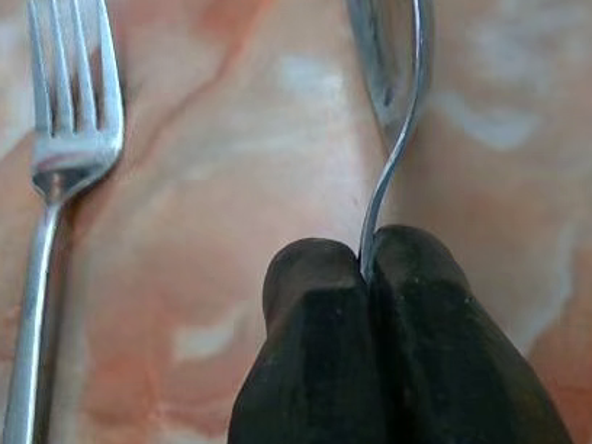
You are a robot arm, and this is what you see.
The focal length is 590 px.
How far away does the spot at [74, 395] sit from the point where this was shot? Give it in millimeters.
About 115mm.

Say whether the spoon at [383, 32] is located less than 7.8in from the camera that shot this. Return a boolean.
True

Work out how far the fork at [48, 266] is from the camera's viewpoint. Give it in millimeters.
125mm from the camera.

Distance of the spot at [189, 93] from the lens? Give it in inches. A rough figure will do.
6in.

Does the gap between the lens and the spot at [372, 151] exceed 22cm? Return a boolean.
False

